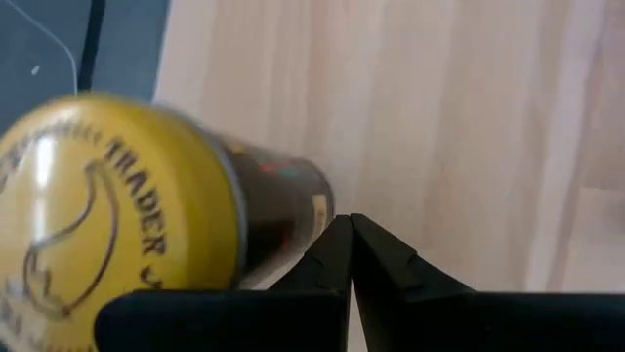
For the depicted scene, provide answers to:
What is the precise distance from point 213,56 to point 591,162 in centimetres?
29.6

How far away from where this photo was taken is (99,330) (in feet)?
0.120

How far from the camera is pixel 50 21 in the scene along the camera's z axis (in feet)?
4.360

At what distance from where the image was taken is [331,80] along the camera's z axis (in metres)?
0.152

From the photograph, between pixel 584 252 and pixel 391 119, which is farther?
pixel 584 252

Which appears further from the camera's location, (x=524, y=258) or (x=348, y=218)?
(x=524, y=258)

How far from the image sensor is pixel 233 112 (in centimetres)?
16.2

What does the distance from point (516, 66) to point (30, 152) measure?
323mm

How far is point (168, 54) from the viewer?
0.172m

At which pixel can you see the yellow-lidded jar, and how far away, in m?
(107, 211), 0.052 m

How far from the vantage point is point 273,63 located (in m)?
0.159

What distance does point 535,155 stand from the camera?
0.264 m

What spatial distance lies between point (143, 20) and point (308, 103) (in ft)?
4.505

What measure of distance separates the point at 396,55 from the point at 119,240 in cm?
14.2

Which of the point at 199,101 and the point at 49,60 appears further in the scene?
the point at 49,60

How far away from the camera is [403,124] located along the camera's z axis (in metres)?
0.157

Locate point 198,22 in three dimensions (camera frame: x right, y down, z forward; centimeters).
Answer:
(-6.3, -8.4, 16.9)

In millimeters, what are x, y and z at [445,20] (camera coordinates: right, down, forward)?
(70, -85, 168)
